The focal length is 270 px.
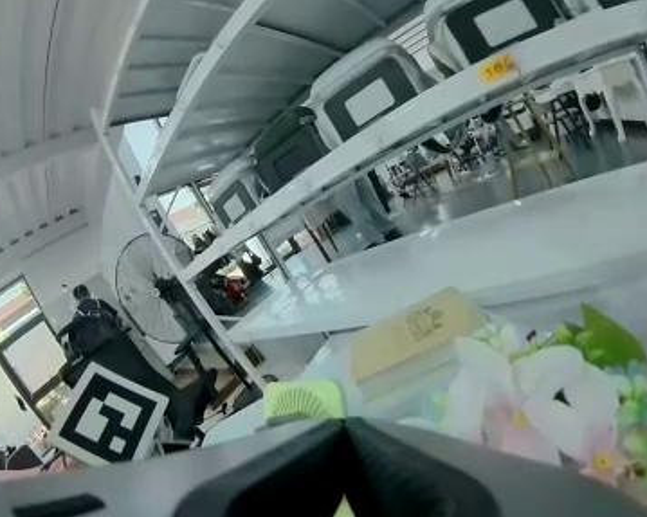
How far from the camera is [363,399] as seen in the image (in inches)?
15.40

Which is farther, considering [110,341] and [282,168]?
[110,341]

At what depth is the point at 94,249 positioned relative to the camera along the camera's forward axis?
320.2cm

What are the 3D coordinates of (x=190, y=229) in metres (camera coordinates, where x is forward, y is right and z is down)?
(4.521, -2.315, -0.522)

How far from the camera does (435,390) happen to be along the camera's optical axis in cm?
33.1

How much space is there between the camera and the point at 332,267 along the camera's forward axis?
139.9cm

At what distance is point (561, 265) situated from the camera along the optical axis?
1.392 ft

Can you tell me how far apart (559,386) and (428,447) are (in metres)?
0.063

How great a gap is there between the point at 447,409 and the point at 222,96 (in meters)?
1.045

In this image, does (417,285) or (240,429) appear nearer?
(240,429)

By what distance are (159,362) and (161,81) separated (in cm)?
327.2

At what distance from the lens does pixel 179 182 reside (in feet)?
4.256

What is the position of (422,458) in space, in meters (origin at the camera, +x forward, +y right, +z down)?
(0.061, 0.027, 0.056)

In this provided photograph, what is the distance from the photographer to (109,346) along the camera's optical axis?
1020 millimetres

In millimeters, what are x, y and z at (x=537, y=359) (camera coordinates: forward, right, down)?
(91, 92, 42)

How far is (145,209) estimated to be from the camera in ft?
3.912

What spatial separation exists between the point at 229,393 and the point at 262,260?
3093 millimetres

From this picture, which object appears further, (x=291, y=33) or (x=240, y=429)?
(x=291, y=33)

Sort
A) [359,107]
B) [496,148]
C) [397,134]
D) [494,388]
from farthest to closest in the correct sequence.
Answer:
[496,148], [359,107], [397,134], [494,388]

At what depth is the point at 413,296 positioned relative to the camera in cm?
65.7

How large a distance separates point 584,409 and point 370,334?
42.8 cm

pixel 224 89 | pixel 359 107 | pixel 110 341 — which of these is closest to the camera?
pixel 359 107

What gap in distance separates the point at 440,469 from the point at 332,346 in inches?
65.88
